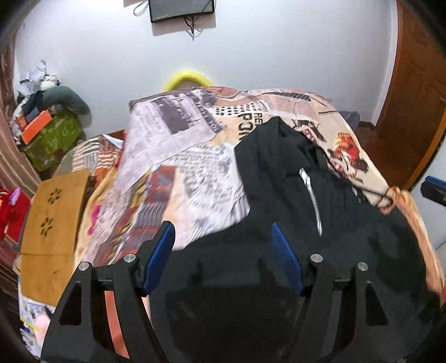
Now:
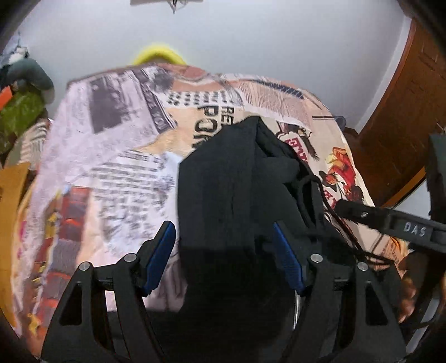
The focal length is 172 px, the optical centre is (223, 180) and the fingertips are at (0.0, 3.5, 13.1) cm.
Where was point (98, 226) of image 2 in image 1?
[183, 189]
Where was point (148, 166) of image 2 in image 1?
[213, 152]
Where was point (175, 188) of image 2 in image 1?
[233, 162]
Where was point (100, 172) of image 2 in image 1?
[181, 156]
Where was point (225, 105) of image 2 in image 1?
[256, 112]
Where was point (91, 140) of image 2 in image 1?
[169, 138]
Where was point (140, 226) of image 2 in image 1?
[214, 185]
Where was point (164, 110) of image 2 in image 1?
[215, 119]
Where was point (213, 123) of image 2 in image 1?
[250, 124]
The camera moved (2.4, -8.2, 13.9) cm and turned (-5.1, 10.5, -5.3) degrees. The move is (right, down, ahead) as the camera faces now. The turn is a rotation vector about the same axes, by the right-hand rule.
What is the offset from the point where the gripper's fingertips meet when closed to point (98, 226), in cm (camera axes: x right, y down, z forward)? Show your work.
Match in image 1: (183, 189)
Lens distortion: too large to triangulate
Depth by eye ≈ 17.4 cm
Right of the camera ≈ -16.4 cm
Down from the camera ≈ 6.1 cm
Offset = (right, down, depth) - fingertips = (-16.4, 6.1, 17.4) - (0.0, 3.5, 13.1) = (-16.4, 2.6, 4.3) cm
Would closing now pinch that exact spot? no
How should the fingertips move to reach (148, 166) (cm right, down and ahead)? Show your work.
Match in image 1: (213, 152)
Lens distortion: too large to triangulate
Depth by eye ≈ 23.4 cm
Right of the camera ≈ -10.9 cm
Down from the camera ≈ -2.0 cm
Offset = (right, down, depth) - fingertips = (-10.9, -2.0, 23.4) - (0.0, 3.5, 13.1) = (-10.9, -5.5, 10.3) cm
Would closing now pinch that exact spot? no
